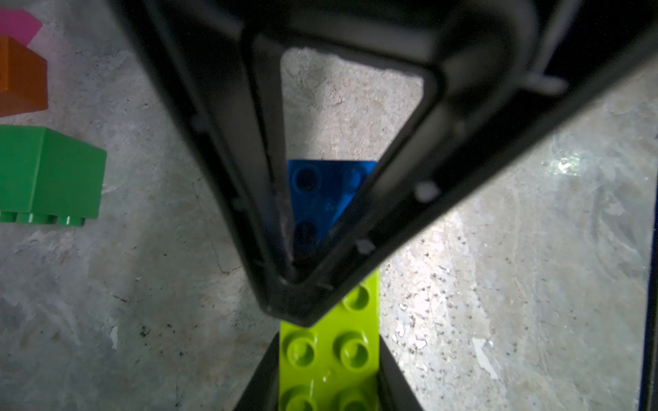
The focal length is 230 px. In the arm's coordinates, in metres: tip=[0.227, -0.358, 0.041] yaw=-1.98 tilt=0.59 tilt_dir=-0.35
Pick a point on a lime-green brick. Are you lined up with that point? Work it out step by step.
Lime-green brick: pixel (329, 363)
Spot straight below the gripper: (324, 340)
Error right in the image ≈ 0.002 m
Error up in the image ≈ 0.002 m
Image right, in the arm's axes = (cos(yaw), sin(yaw)) = (cos(-1.98), sin(-1.98)) = (-0.398, -0.917)
Image up, in the arm's axes = (-sin(yaw), cos(yaw)) = (0.917, -0.398)
Move = error right * image right + error up * image up = 0.002 * (-0.398, -0.917) + 0.002 * (0.917, -0.398) = (0.001, -0.003) m
Target = tip + move = (0.227, -0.358) + (0.001, -0.003) = (0.228, -0.361) m
Length of the move = sqrt(0.001^2 + (-0.003)^2) = 0.003 m
Lined up (within 0.02 m)? 0.003 < 0.02, so yes
